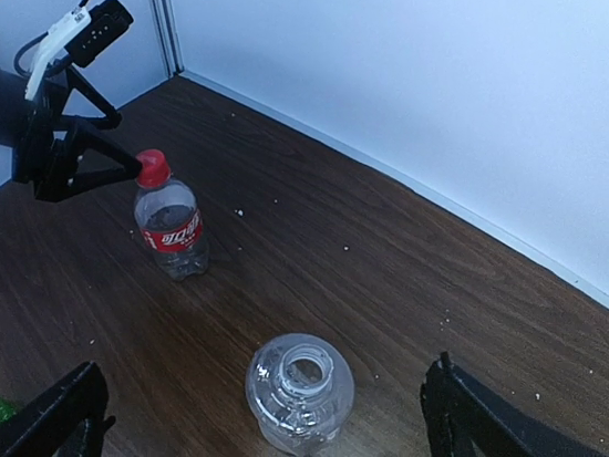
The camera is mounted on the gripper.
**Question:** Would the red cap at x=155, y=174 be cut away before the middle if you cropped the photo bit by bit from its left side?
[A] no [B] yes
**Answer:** B

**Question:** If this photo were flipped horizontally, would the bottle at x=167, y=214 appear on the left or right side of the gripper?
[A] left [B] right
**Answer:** B

